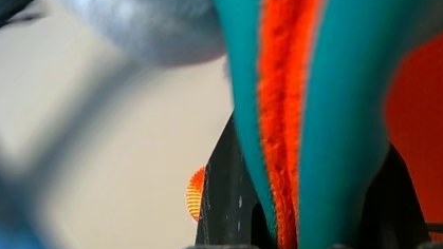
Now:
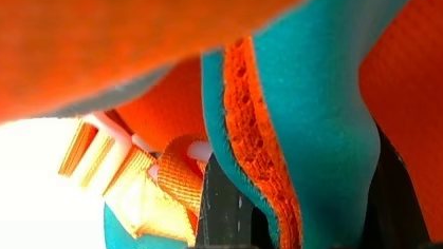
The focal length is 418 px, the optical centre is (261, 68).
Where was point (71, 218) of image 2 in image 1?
out of view
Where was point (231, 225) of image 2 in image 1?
on the gripper
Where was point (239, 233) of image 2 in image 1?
on the gripper
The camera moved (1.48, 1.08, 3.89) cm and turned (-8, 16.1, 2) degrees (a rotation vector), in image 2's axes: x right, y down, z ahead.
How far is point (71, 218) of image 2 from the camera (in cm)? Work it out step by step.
In image 1: out of view, so can't triangulate
Estimated depth ≈ 18.5 cm
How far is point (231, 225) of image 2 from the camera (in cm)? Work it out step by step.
In image 1: it moves with the camera, so can't triangulate
Estimated depth ≈ 7.5 cm
